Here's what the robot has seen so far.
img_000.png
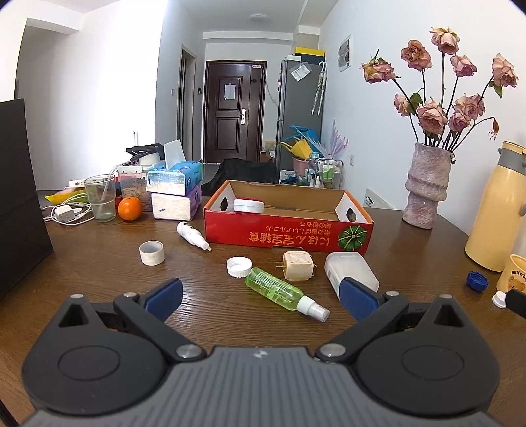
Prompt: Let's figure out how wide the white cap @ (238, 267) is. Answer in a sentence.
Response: I'd estimate 4.3cm.

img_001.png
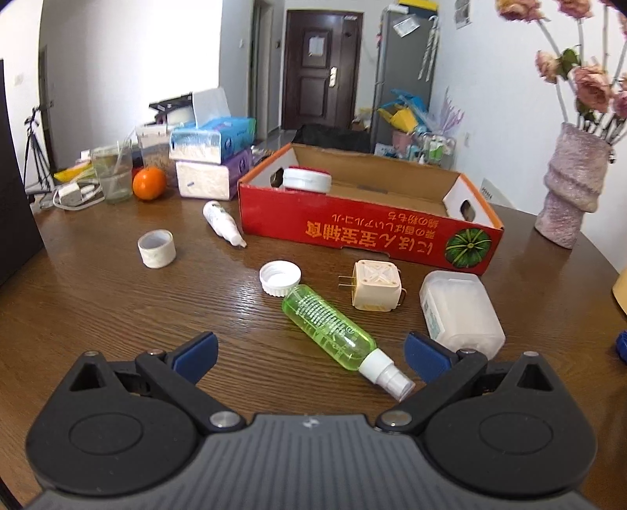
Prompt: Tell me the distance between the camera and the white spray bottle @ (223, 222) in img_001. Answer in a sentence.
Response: It's 36.0cm away.

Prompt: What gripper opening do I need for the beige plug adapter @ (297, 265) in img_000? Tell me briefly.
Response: Maybe 5.0cm.

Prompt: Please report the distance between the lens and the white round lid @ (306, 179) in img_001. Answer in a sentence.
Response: The white round lid @ (306, 179) in img_001 sits about 30.4cm away.

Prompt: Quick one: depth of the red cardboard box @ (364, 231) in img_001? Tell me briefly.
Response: 34.3cm, roughly.

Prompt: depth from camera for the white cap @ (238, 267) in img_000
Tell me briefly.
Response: Maybe 39.8cm.

